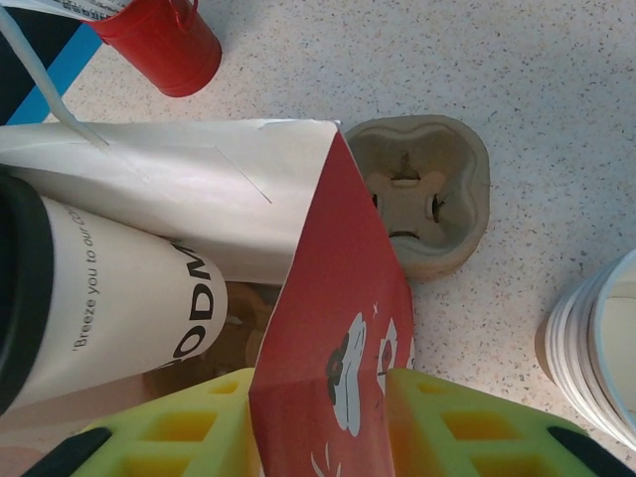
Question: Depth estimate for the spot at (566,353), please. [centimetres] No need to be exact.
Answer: About 17 centimetres from the camera.

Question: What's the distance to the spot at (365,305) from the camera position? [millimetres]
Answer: Its depth is about 128 millimetres.

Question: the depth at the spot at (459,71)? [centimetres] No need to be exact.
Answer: Looks like 36 centimetres.

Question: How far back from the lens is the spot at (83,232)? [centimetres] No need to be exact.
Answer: 14 centimetres from the camera.

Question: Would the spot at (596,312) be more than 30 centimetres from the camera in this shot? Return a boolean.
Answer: false

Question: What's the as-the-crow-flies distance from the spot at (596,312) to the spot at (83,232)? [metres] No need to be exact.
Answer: I get 0.18 metres.

